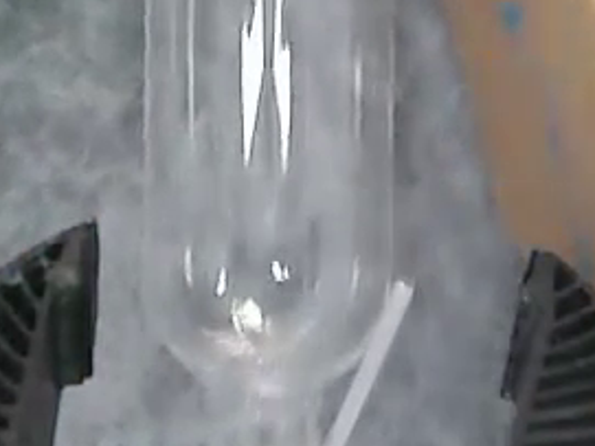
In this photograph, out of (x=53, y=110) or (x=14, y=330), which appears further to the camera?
(x=53, y=110)

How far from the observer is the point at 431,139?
209 millimetres

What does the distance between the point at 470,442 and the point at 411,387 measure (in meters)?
0.02

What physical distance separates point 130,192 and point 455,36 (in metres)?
0.07

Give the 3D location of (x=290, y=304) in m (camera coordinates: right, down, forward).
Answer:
(-0.001, 0.016, 0.200)

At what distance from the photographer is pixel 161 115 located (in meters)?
0.20

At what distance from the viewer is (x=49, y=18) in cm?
19.0

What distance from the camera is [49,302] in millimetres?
116

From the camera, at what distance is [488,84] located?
20.1 cm

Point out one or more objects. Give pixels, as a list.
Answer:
- clear bottle [271, 62]

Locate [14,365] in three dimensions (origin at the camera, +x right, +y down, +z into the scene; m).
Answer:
(-0.031, 0.015, 0.108)

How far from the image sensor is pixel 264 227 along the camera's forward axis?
0.20 m

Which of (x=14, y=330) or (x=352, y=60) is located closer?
(x=14, y=330)

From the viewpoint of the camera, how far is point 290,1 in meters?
0.20

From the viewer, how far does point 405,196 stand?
8.17 inches

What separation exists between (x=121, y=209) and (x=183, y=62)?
0.03 meters

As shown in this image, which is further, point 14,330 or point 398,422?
point 398,422

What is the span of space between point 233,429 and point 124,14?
0.09 meters
